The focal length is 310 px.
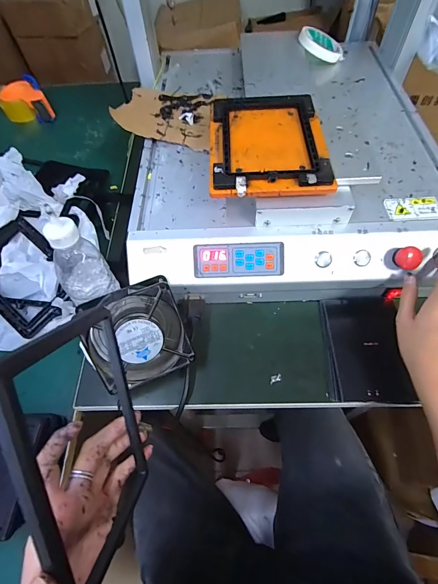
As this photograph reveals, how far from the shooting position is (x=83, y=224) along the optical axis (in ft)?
1.770

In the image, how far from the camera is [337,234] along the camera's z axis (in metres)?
0.399

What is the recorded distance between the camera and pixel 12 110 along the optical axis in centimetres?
78.2

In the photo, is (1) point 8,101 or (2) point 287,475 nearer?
(2) point 287,475

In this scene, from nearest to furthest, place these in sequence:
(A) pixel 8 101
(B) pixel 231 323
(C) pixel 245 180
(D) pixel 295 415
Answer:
(C) pixel 245 180, (B) pixel 231 323, (D) pixel 295 415, (A) pixel 8 101

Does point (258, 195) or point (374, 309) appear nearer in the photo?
point (258, 195)

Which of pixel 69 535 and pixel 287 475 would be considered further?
pixel 287 475

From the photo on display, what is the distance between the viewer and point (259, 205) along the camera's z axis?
38.7 centimetres

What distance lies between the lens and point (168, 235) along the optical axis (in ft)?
1.355

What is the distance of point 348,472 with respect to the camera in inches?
19.74

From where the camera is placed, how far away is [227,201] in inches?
17.16

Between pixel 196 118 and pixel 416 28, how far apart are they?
413 millimetres

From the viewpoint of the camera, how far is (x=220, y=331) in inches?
18.28

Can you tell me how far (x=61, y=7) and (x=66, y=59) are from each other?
21.2 cm

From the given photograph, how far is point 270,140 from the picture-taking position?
0.427 m

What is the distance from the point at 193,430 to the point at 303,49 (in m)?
1.074

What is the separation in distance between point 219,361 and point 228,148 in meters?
0.290

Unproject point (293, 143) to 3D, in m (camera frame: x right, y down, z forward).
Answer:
(0.101, -0.201, 0.422)

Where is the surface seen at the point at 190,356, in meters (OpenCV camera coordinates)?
(-0.038, 0.085, 0.413)

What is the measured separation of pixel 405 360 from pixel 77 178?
55.2 centimetres

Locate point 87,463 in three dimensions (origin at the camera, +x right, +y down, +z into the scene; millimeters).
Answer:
(-110, 143, 260)

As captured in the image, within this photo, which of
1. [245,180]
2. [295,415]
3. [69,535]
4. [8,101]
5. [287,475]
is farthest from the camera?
[8,101]

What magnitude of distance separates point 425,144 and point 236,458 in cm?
100.4
